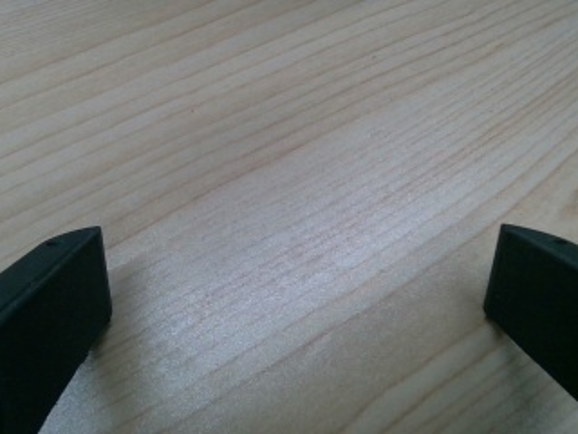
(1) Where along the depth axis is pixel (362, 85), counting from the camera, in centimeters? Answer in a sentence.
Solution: Along the camera's viewing axis, pixel (362, 85) is 15.6 centimeters out.
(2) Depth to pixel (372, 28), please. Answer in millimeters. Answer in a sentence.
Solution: The distance from the camera to pixel (372, 28) is 171 millimeters.
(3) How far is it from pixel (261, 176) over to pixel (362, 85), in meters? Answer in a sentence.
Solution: The direct distance between pixel (261, 176) and pixel (362, 85) works out to 0.058 meters.
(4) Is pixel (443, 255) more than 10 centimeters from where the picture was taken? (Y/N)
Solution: Y
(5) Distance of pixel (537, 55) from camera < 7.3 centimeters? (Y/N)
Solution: N
